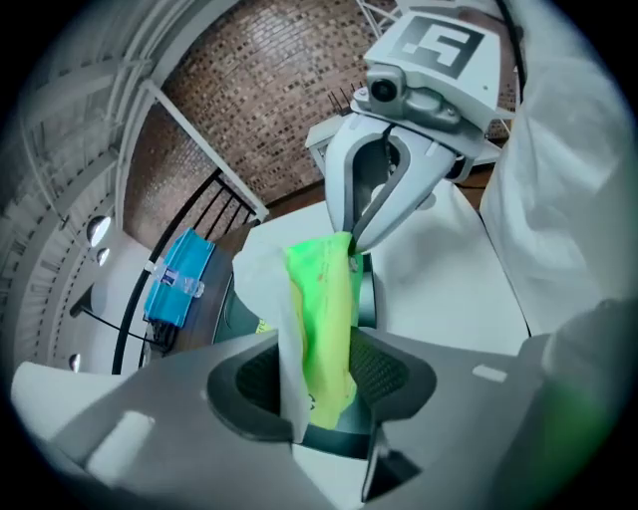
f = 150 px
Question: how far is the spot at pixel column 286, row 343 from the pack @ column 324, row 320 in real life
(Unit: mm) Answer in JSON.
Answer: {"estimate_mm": 32}

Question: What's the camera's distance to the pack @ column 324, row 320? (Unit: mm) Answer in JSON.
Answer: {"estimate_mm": 105}

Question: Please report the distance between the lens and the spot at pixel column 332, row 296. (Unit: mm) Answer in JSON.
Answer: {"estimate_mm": 108}

